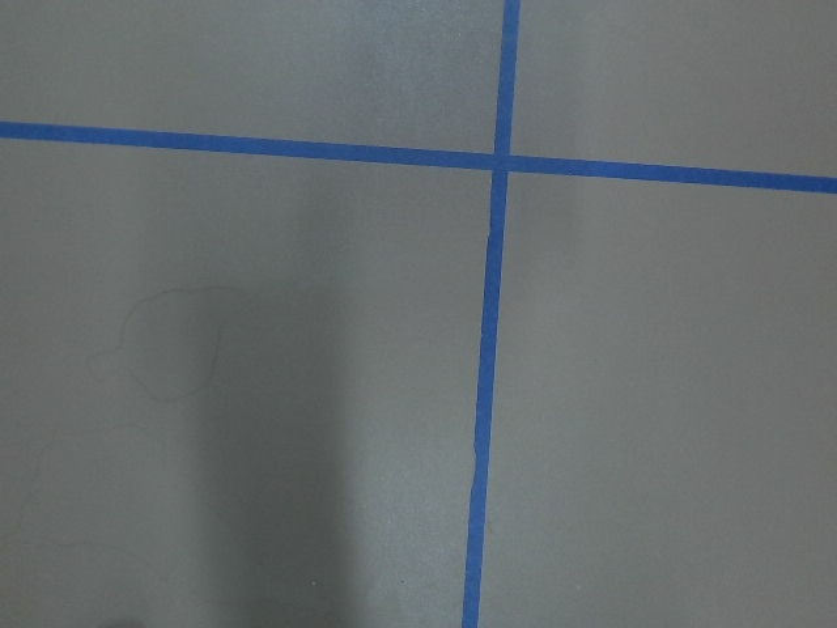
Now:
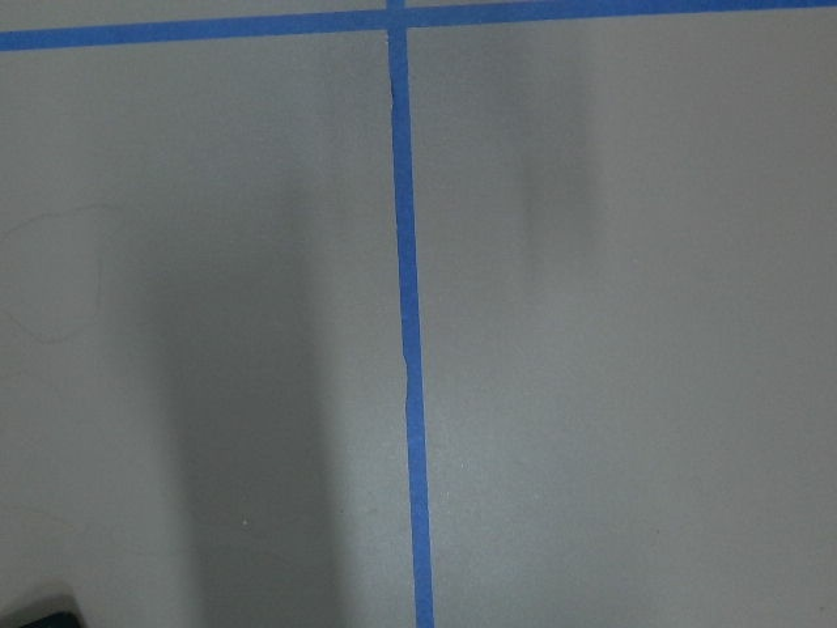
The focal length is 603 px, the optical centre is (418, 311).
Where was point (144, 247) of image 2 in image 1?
[260, 328]
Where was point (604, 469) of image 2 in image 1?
[640, 568]
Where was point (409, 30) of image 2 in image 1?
[511, 174]
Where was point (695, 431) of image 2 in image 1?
[722, 542]
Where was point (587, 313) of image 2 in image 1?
[638, 427]
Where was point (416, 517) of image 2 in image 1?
[468, 595]
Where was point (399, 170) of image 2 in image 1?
[489, 287]
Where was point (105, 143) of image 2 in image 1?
[239, 235]
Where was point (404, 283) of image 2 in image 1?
[482, 384]
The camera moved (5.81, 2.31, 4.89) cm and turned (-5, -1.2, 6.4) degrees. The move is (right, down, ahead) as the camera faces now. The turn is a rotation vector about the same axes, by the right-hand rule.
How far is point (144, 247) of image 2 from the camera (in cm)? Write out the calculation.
Same point in image 1: (260, 328)
Lens distortion: small
Without the rotation = (260, 328) rotated by (5, 1.2, -6.4) degrees = (273, 292)
Disparity in x = 273 - 144 = 129 px
Pixels from centre = 273 - 418 = -145 px
Depth = (focal length * move right - pixels from centre * move ahead) / disparity = (603 * 5.81 - (-145) * 4.89) / 129 = (3503.43 - (-709.05)) / 129 = 4212.48 / 129 = 32.7 cm
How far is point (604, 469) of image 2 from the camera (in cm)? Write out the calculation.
Same point in image 1: (640, 568)
Lens distortion: small
Without the rotation = (640, 568) rotated by (5, 1.2, -6.4) degrees = (671, 484)
Disparity in x = 671 - 604 = 67 px
Pixels from centre = 671 - 418 = 253 px
Depth = (focal length * move right - pixels from centre * move ahead) / disparity = (603 * 5.81 - 253 * 4.89) / 67 = (3503.43 - 1237.17) / 67 = 2266.26 / 67 = 33.8 cm
